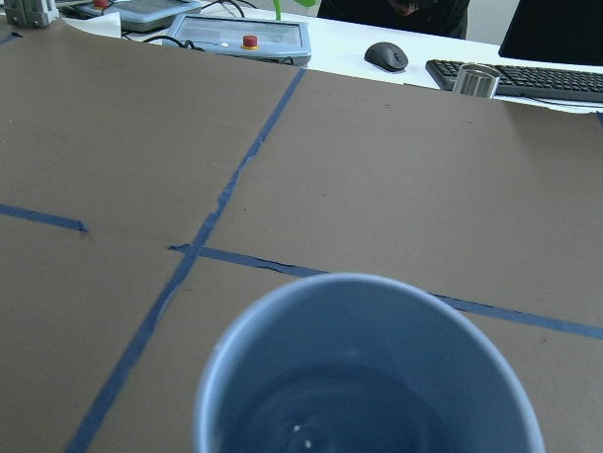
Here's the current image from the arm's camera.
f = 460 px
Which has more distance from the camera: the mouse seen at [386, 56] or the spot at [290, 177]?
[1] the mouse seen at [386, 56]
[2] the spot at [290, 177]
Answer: 1
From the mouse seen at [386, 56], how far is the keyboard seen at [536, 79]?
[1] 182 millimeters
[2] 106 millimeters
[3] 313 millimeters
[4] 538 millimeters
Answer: 3
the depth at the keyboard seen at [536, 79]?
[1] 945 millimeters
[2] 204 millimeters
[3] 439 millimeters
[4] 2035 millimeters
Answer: 1
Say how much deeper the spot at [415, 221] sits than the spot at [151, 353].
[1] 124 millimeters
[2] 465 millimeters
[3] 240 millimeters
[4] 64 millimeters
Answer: 1
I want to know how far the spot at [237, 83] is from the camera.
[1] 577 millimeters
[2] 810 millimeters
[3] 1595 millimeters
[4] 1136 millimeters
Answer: 1
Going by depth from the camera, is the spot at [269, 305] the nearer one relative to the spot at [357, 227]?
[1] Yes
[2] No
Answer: 1
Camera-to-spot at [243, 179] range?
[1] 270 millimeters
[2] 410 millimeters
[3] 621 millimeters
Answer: 2
